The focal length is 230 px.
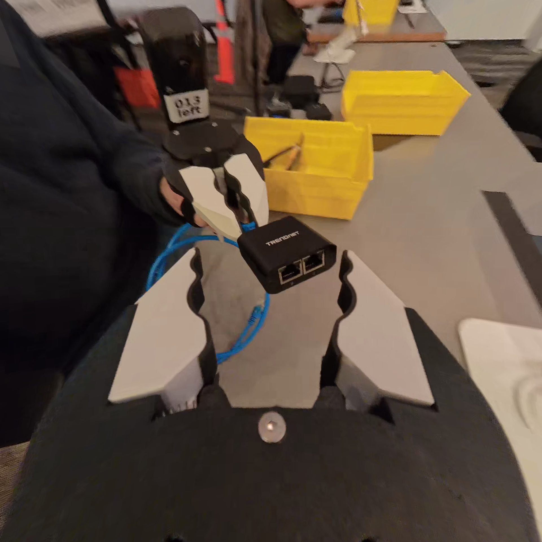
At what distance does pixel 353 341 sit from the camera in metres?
0.074

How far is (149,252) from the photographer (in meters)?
0.430

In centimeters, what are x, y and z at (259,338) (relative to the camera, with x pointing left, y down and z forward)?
(1.6, 10.0, 33.6)

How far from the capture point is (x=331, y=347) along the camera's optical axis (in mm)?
82

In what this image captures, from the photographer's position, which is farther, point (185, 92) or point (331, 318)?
point (331, 318)

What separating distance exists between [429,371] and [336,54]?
162.5 cm

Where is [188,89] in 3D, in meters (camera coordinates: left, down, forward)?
(0.072, -0.160, 0.201)

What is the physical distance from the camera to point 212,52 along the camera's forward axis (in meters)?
3.613

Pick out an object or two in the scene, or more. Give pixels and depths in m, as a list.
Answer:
- grey table [425, 234]: 0.439 m

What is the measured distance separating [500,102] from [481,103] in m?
2.447

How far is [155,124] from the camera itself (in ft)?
7.801

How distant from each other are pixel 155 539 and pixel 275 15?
7.637ft

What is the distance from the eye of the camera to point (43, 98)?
300mm

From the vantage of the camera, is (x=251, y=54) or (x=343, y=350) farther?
(x=251, y=54)

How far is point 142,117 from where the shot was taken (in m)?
2.476

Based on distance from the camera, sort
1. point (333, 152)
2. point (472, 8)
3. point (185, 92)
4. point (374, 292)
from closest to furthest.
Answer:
point (374, 292) < point (185, 92) < point (333, 152) < point (472, 8)

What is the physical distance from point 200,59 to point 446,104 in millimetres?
721

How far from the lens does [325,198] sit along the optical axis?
1.414ft
